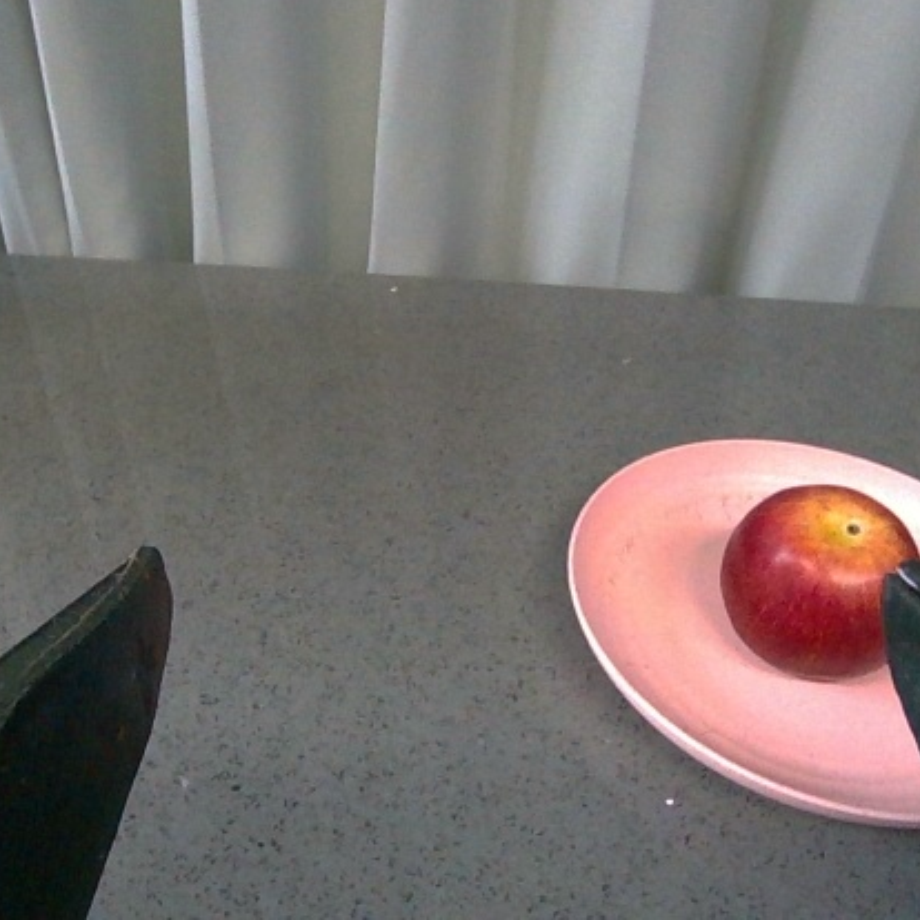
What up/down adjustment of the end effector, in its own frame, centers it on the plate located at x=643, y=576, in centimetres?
22.4 centimetres down

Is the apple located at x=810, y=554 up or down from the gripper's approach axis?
down

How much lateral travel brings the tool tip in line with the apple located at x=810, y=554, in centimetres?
14.1 centimetres right

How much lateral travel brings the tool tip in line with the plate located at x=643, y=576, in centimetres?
9.4 centimetres right

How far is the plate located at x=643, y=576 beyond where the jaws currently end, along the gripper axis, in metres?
0.257 metres

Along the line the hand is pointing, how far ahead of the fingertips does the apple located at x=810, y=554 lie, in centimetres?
19.7 centimetres

